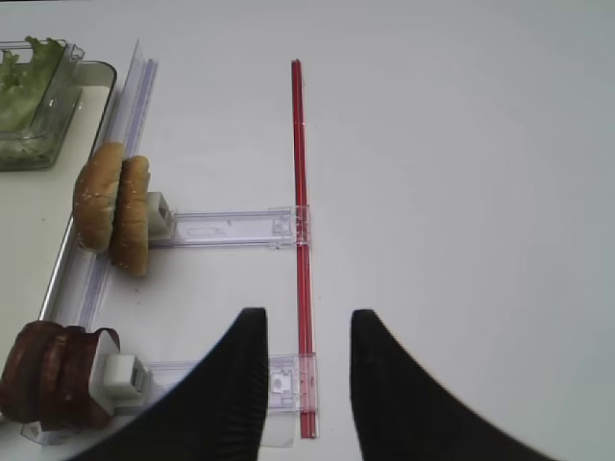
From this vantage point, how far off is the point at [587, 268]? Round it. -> 0.38m
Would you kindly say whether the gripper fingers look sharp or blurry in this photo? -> The gripper fingers look blurry.
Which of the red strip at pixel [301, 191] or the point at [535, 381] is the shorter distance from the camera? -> the point at [535, 381]
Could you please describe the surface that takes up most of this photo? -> It is a plain, pale white or light grey flat surface.
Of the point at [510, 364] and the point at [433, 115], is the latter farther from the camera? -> yep
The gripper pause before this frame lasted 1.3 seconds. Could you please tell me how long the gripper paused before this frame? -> 1.3 seconds
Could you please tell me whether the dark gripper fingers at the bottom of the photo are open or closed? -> They are open.
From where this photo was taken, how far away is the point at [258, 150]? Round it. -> 0.45m
